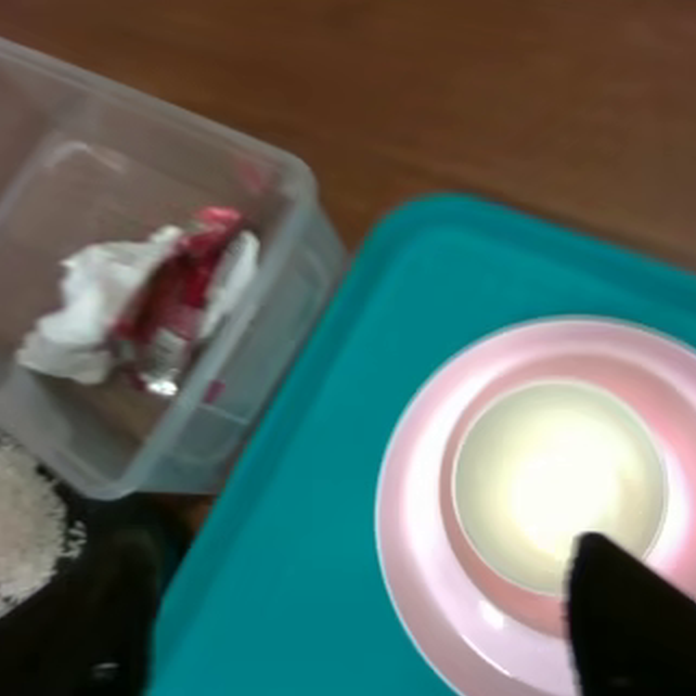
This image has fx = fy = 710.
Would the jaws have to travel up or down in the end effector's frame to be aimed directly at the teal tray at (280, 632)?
Down.
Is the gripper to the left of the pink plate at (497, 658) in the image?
Yes.
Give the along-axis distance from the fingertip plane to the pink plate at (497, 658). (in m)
Around 0.149 meters.
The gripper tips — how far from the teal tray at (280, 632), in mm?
Around 295 millimeters.
